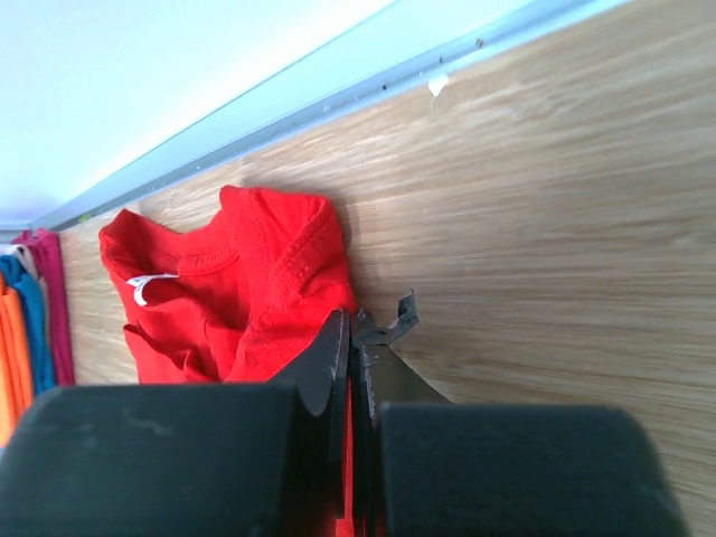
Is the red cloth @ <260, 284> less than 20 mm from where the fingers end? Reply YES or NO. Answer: NO
